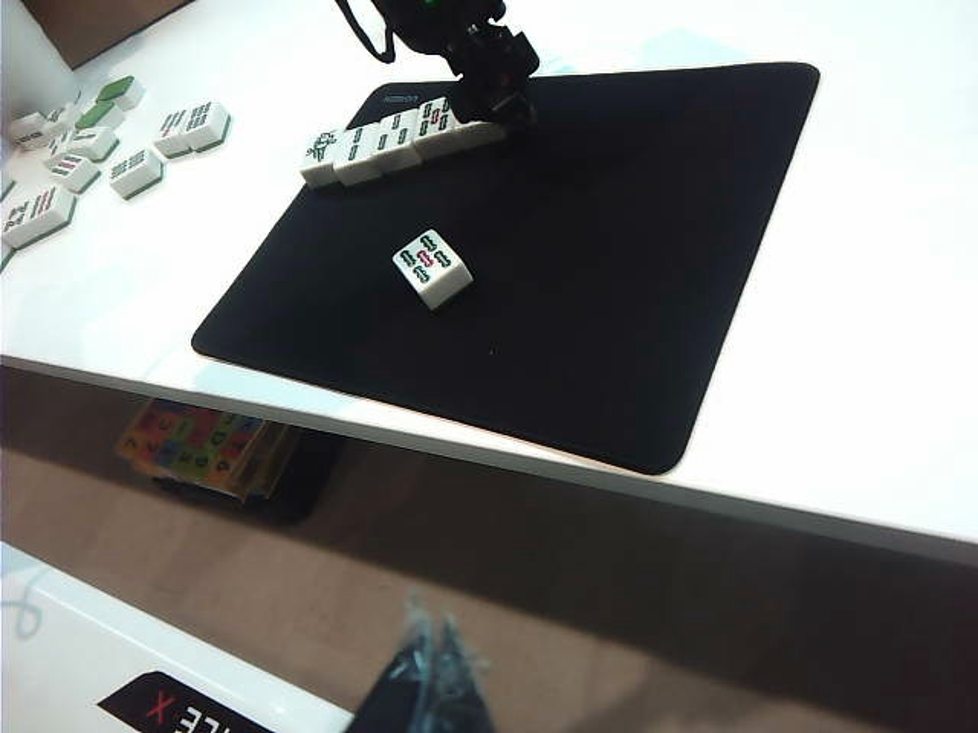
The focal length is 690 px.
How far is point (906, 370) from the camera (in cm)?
29.8
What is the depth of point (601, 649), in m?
1.056
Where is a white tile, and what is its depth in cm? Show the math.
Pixel: (430, 263)
Edge pixels: (412, 284), (454, 251)
Size in the image = sqrt((454 - 412)^2 + (284 - 251)^2) = 53 px
True size: about 3.2 cm
Depth = focal length * true size / size in the image = 690 * 3.2 / 53 = 41.7 cm
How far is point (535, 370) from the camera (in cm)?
36.8
